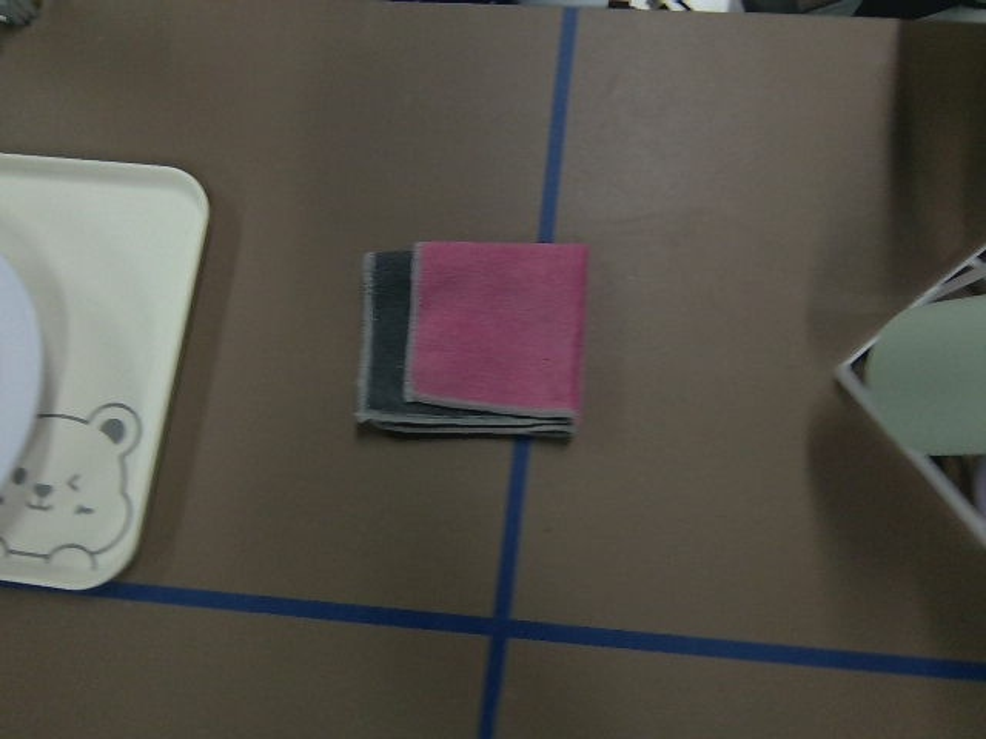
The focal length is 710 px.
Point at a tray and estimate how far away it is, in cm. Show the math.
Pixel: (100, 237)
Opposite edges: (103, 162), (103, 581)
Size in the image = 581 − 162 = 419 px
Real size ≈ 26.6 cm
Distance = focal length × real size / size in the image = 710 × 26.6 / 419 = 45.1 cm
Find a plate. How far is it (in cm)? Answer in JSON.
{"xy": [19, 319], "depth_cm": 45.4}
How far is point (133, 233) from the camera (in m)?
0.461
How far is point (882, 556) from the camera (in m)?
0.405
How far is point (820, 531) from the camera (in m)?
0.410
